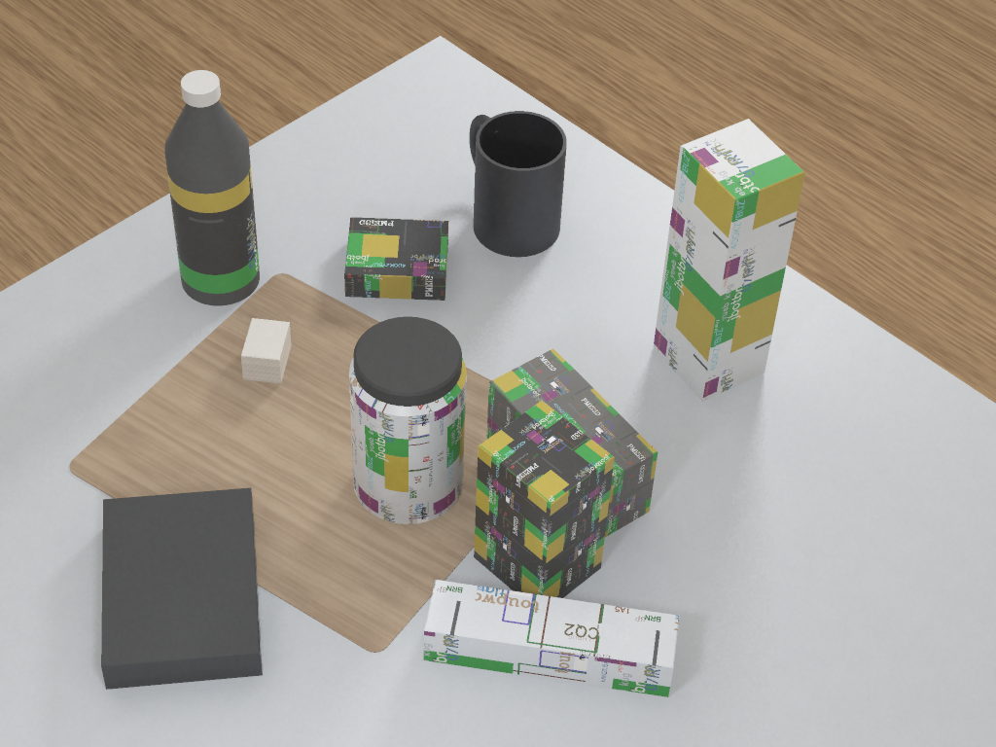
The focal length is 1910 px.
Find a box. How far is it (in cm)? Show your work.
Pixel: (179, 588)
Edge pixels: (102, 592), (257, 584)
Size in the image = √((257 − 102)² + (592 − 584)²) = 155 px
Physical size ≈ 11.2 cm
Depth = focal length × physical size / size in the image = 1910 × 11.2 / 155 = 138.0 cm
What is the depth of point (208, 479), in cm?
150.6
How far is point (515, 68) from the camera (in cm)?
302.3
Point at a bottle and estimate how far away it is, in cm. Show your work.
Pixel: (211, 196)
Edge pixels: (170, 191), (251, 184)
Size in the image = √((251 − 170)² + (191 − 184)²) = 81 px
Physical size ≈ 6.6 cm
Depth = focal length × physical size / size in the image = 1910 × 6.6 / 81 = 155.6 cm
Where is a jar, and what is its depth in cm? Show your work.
Pixel: (408, 419)
Edge pixels: (351, 420), (464, 420)
Size in the image = 464 − 351 = 113 px
Physical size ≈ 8.3 cm
Depth = focal length × physical size / size in the image = 1910 × 8.3 / 113 = 140.3 cm
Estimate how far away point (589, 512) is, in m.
1.39
